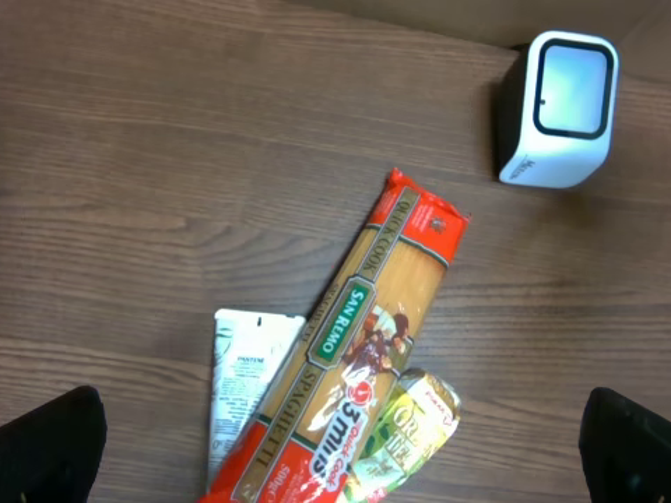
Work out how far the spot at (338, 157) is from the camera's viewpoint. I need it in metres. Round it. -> 0.44 m.
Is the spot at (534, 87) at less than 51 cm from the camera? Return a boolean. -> True
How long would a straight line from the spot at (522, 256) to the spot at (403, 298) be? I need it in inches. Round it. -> My estimate is 6 in.
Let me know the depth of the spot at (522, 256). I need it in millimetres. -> Around 441 mm.
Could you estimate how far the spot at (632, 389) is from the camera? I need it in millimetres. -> Its depth is about 421 mm.
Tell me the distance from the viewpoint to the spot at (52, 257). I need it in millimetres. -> 380 mm or so.
